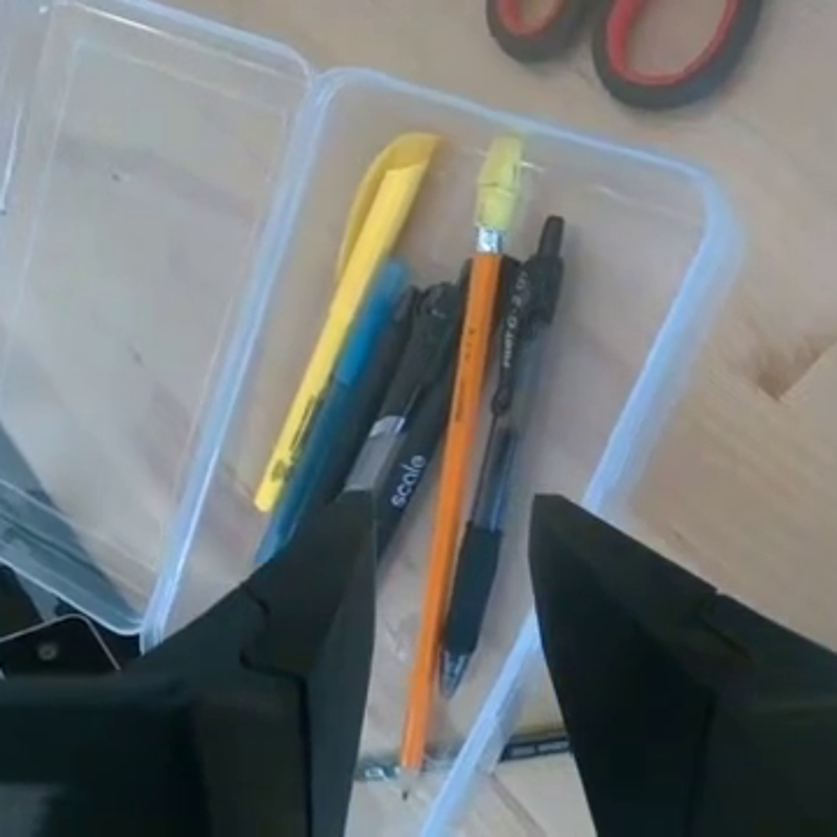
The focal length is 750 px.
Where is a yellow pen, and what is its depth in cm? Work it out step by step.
Pixel: (394, 175)
Edges: (256, 505), (411, 134)
Size in pixels = √((411 − 256)² + (505 − 134)²) = 402 px
Actual size ≈ 13.3 cm
Depth = focal length × actual size ÷ size in pixels = 750 × 13.3 ÷ 402 = 24.8 cm
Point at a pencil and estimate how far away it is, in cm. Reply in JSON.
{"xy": [503, 163], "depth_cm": 19.5}
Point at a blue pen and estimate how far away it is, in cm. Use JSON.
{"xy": [389, 287], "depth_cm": 23.1}
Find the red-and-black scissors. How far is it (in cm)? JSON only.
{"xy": [538, 38], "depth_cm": 20.6}
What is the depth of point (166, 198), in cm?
29.4
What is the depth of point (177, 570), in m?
0.302
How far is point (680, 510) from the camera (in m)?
0.196
